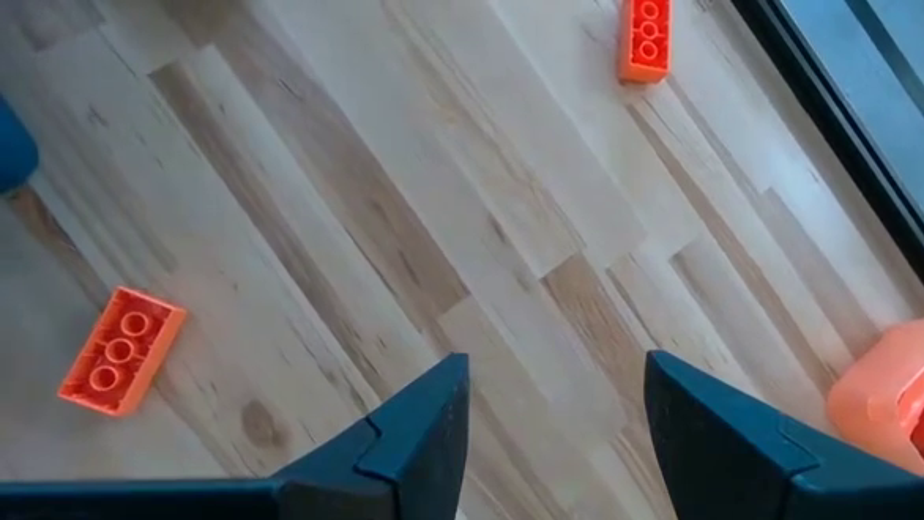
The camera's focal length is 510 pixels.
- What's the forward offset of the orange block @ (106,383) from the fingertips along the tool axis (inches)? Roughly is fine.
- Roughly 6 inches.
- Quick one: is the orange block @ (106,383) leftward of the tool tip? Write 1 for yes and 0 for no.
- 1
